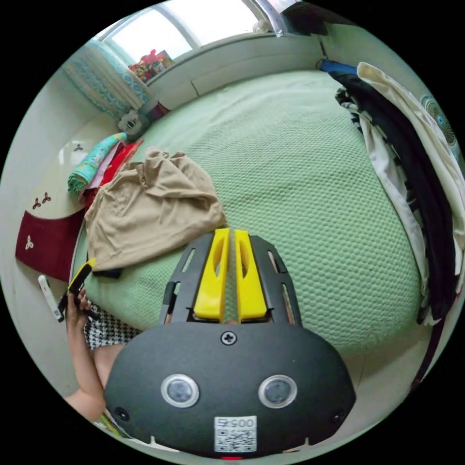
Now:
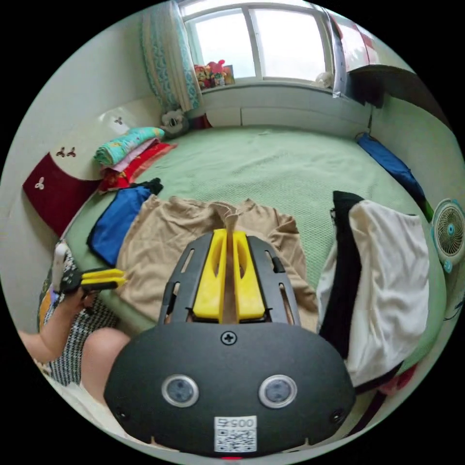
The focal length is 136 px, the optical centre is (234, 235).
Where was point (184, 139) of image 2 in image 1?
[148, 133]
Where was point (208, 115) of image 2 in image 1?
[162, 102]
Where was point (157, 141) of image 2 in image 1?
[122, 144]
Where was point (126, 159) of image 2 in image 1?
[99, 173]
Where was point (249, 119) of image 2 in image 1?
[203, 87]
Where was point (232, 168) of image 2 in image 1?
[209, 120]
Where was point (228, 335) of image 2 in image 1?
on the gripper
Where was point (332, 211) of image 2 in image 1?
[335, 101]
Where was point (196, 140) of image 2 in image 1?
[160, 125]
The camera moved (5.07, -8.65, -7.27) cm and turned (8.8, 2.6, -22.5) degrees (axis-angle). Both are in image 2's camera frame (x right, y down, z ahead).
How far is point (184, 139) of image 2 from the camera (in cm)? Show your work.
In image 1: (148, 133)
Lens distortion: too large to triangulate
Estimated depth ≈ 98.7 cm
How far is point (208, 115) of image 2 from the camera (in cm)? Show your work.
In image 1: (162, 102)
Lens distortion: too large to triangulate
Estimated depth ≈ 103.9 cm
